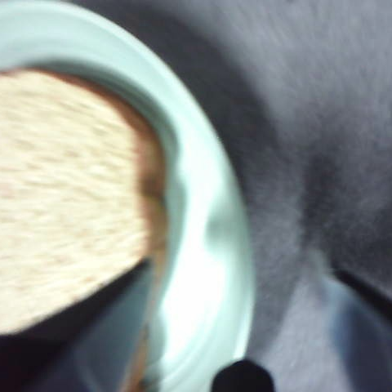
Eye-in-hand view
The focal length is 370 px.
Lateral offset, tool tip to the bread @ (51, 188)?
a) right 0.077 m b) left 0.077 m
b
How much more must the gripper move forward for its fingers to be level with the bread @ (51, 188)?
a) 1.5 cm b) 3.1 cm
b
